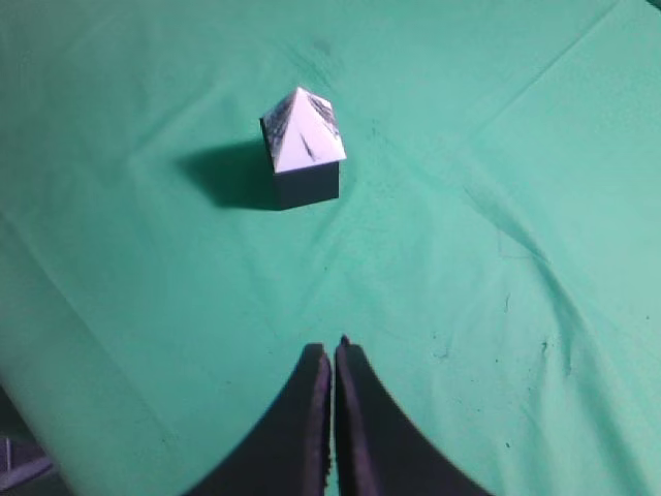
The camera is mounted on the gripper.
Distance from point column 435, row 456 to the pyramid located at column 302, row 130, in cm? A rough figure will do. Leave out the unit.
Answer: 35
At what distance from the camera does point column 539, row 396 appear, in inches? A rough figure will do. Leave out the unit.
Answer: 16
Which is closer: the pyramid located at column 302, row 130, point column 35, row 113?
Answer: pyramid located at column 302, row 130
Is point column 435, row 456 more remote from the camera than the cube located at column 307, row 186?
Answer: no
